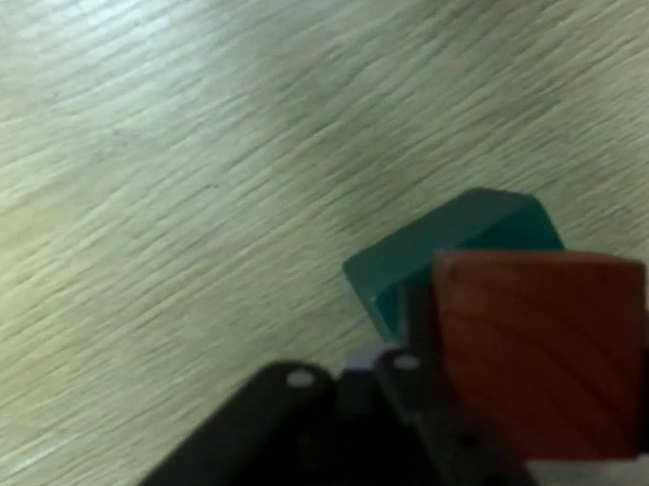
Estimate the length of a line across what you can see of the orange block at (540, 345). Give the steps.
Physical size ≈ 4.0 cm
Endpoints: (540, 252), (540, 459)
Size in the image = 459 - 252 = 207 px
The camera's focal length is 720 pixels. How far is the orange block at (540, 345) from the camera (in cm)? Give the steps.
Depth = focal length × physical size / size in the image = 720 × 4.0 / 207 = 13.9 cm
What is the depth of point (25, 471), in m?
0.212
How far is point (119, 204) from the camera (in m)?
0.206
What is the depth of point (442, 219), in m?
0.208
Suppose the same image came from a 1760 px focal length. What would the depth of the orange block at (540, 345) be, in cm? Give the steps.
Depth = focal length × physical size / size in the image = 1760 × 4.0 / 207 = 34.0 cm
